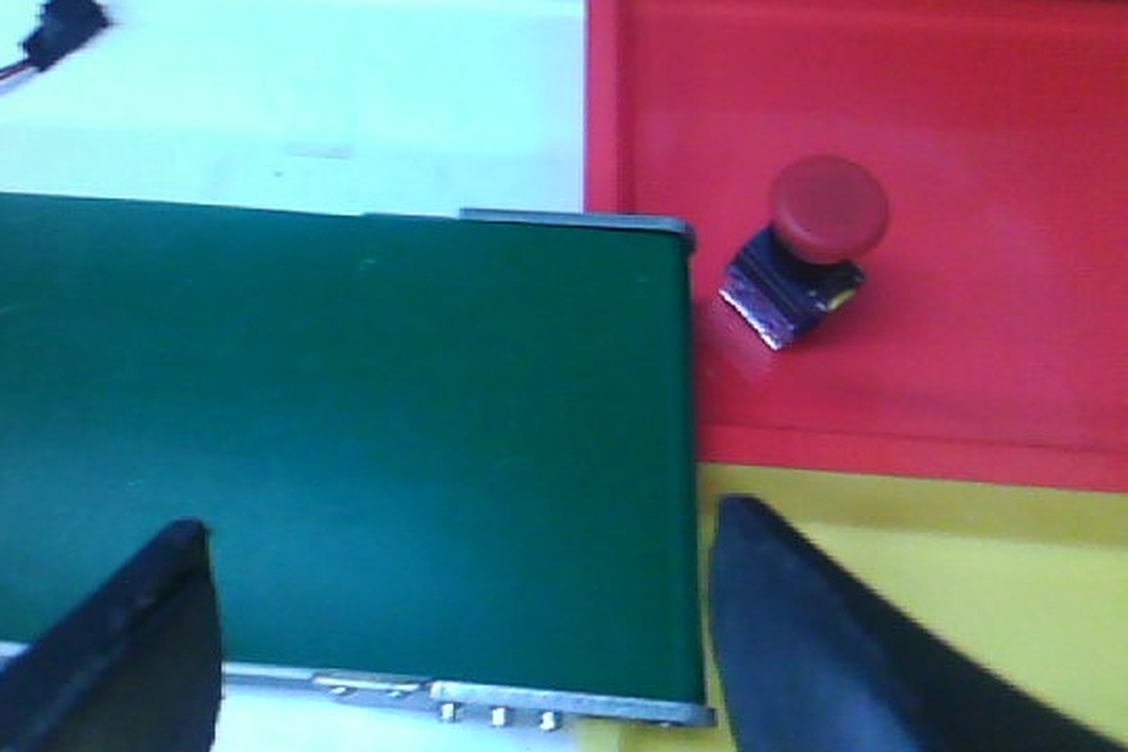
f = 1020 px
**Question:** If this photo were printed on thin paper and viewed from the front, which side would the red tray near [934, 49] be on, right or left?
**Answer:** right

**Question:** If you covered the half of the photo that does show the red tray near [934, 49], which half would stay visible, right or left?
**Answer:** left

